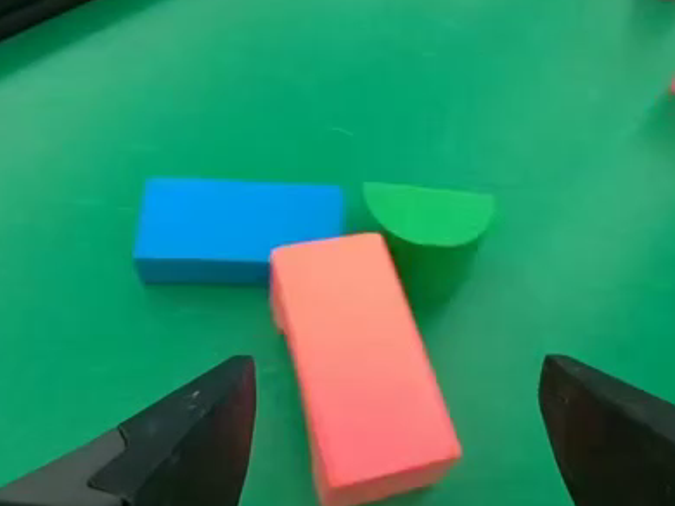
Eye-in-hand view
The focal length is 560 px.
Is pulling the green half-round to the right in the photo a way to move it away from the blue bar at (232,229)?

yes

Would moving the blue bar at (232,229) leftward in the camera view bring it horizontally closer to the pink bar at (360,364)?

no

